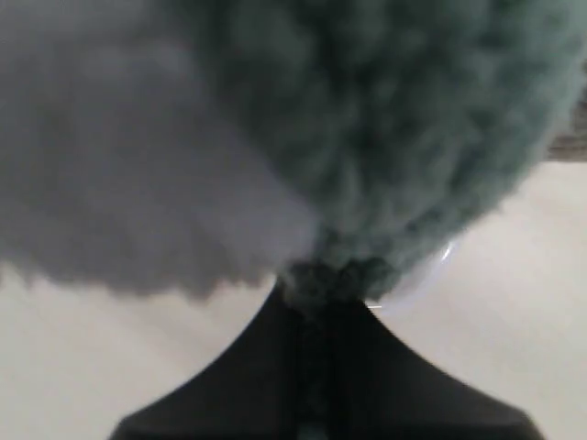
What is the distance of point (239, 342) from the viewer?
0.269ft

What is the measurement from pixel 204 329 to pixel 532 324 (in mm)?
152

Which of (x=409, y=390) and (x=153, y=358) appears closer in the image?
(x=409, y=390)

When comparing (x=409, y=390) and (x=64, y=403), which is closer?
(x=409, y=390)

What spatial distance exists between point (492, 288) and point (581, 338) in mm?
49

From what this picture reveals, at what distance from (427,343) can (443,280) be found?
31 mm

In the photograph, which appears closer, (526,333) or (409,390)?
(409,390)

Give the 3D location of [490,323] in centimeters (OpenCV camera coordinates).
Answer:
(9.2, 5.6, 21.2)

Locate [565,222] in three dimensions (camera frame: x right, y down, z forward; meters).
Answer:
(0.122, 0.009, 0.205)

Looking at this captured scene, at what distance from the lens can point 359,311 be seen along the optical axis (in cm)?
9.3

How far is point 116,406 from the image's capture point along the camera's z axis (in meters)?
0.22

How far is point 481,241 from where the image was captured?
0.21 metres

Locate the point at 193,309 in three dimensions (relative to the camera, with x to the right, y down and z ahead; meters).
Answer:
(-0.046, 0.050, 0.212)

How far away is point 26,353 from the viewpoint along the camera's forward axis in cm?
21.4

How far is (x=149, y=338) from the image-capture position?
213 millimetres

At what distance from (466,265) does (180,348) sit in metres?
0.14

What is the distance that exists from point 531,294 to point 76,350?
21.3cm

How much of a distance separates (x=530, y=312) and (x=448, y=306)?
1.48 inches

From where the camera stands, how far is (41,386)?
0.710ft

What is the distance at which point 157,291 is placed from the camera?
0.21 meters

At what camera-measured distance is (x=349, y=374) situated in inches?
2.72
